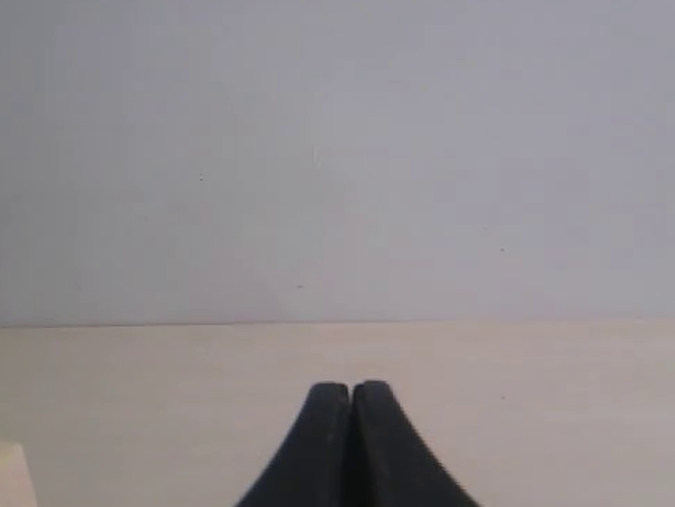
Tell me which of the spot at column 167, row 140 and the spot at column 154, row 475 sits nearer to the lens.
Answer: spot at column 154, row 475
Tell me which of the spot at column 613, row 4 and the spot at column 125, row 254 sits nearer to the lens.
Answer: spot at column 613, row 4
Tell me which of the spot at column 659, row 506 and the spot at column 659, row 82 sits nearer to the lens.
Answer: spot at column 659, row 506
